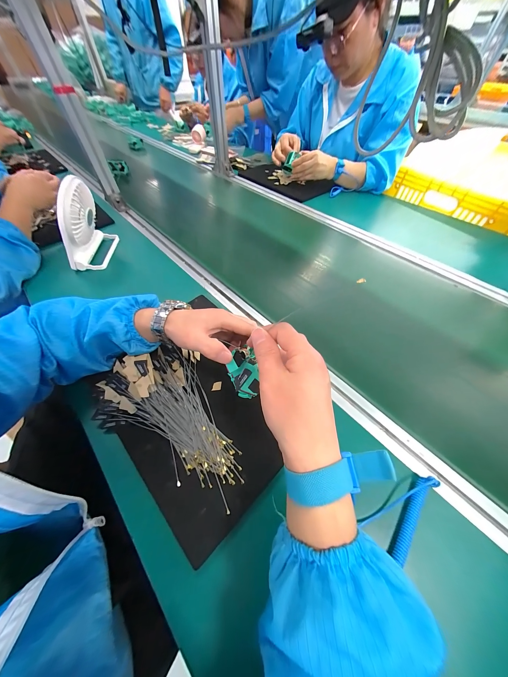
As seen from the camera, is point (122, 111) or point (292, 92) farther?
point (122, 111)

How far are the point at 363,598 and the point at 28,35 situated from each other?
104.0 cm

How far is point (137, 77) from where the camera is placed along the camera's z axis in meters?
1.70

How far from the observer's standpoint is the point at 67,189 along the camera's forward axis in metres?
0.44

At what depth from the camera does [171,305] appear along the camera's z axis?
0.30 meters

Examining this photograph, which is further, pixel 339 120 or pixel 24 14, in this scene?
pixel 339 120

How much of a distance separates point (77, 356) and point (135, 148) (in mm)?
1367

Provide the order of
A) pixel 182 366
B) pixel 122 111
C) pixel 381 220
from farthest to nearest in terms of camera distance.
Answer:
pixel 122 111, pixel 381 220, pixel 182 366

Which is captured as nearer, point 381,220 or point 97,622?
point 97,622

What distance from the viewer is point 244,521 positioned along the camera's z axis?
248mm

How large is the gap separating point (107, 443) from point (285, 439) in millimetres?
281

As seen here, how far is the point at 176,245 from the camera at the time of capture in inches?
22.81

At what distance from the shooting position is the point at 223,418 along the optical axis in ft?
1.05

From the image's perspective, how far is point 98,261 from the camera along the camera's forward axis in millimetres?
523

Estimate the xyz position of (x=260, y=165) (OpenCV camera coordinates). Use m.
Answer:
(0.027, -0.755, 0.938)

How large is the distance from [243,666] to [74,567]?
18.2 centimetres

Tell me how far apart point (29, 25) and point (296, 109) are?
0.86m

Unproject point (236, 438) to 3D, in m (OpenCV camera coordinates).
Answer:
(-0.025, 0.142, 0.306)

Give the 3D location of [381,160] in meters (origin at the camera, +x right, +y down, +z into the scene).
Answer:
(0.435, -0.611, 0.734)

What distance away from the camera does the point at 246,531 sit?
241 mm

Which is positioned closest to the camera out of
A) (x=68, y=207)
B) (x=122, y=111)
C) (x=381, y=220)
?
(x=68, y=207)

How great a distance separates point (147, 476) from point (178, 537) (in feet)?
0.25

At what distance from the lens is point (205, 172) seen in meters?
0.96
